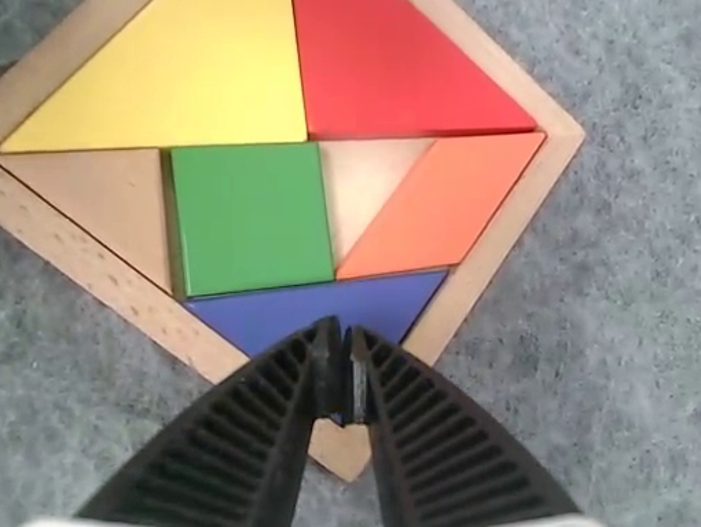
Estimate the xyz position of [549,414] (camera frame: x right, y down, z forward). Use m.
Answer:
(0.058, 0.044, 0.179)

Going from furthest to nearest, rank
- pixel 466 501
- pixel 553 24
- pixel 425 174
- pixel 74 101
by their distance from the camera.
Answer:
pixel 553 24
pixel 425 174
pixel 74 101
pixel 466 501

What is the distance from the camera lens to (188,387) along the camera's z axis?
0.505 feet

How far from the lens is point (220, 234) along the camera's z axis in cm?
15.1

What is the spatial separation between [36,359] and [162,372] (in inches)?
1.07

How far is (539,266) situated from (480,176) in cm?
3.4

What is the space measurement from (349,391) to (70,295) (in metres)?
0.07

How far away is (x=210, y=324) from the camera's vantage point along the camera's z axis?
149mm

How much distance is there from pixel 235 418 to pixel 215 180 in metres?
0.07

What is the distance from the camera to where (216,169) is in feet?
0.50

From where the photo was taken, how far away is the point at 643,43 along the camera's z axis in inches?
8.00

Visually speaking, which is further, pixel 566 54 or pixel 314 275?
pixel 566 54

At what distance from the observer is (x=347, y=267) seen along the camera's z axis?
159 millimetres

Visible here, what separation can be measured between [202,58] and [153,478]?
0.10 m

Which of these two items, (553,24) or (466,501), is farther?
(553,24)

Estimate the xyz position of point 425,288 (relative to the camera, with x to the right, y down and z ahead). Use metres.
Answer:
(0.020, 0.007, 0.165)

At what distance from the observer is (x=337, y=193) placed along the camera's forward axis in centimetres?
16.4

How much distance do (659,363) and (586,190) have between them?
5.9cm

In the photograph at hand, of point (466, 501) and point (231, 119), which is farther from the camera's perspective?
point (231, 119)

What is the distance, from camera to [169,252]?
0.487 ft

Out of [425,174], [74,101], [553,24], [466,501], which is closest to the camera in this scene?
[466,501]

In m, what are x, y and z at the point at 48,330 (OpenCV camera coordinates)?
(-0.069, 0.015, 0.147)

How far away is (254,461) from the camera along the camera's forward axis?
0.09 m
